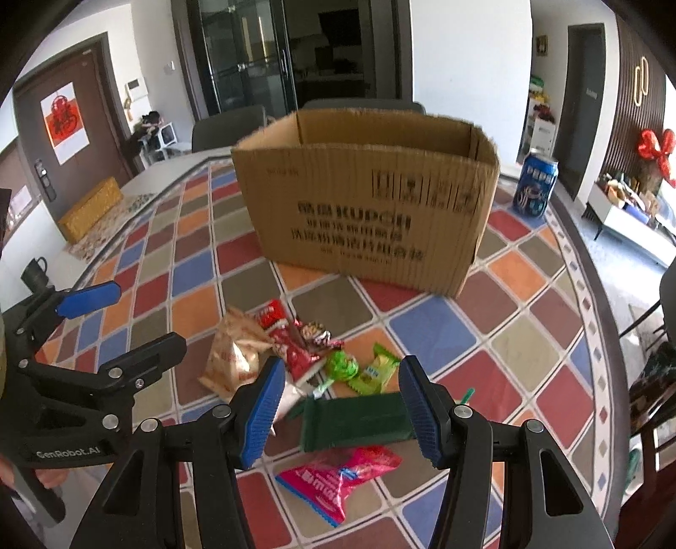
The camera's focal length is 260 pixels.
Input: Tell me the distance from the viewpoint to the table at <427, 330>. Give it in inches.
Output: About 9.3 inches
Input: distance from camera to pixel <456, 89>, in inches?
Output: About 35.0 inches
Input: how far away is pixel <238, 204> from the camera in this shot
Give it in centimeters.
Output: About 42.5 centimeters
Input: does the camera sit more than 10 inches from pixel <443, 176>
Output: No
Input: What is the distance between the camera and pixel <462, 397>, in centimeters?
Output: About 18.9 centimeters
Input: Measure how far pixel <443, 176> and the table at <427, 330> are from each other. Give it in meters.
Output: About 0.141 meters
